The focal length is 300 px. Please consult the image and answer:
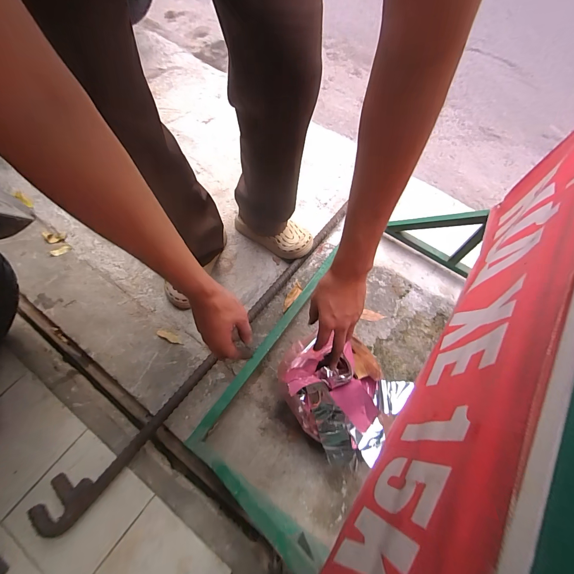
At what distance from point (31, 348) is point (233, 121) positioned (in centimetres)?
97.4

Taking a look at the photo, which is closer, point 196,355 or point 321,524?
point 321,524

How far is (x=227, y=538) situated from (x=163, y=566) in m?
0.114

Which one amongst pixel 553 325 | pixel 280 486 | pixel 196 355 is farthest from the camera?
pixel 196 355

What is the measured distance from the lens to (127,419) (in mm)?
649

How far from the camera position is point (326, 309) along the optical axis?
437 mm

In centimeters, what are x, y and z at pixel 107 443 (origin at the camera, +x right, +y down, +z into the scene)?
(-36.6, 31.9, 61.1)

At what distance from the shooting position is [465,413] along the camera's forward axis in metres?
0.321

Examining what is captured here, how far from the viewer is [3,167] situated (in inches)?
36.98

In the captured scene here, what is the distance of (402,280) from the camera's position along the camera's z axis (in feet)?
2.772

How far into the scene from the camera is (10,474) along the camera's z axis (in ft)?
1.887

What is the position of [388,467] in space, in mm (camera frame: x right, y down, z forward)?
(137, 243, 403)

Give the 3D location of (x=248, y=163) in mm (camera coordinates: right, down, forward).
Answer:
(-84, -267, 647)

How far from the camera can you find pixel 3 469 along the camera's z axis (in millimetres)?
577

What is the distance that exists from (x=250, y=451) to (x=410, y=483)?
40.6 centimetres

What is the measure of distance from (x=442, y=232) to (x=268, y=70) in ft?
1.976

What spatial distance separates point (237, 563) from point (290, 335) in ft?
1.474

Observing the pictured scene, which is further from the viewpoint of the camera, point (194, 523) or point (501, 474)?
point (194, 523)

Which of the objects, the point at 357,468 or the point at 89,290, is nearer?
the point at 357,468

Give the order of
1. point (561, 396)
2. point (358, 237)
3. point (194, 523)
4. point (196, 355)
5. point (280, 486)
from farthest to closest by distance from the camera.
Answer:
point (196, 355), point (280, 486), point (194, 523), point (358, 237), point (561, 396)

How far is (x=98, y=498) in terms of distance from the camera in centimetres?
55.4

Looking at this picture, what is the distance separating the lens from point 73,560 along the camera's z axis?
517 millimetres

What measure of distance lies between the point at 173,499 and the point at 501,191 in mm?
1384
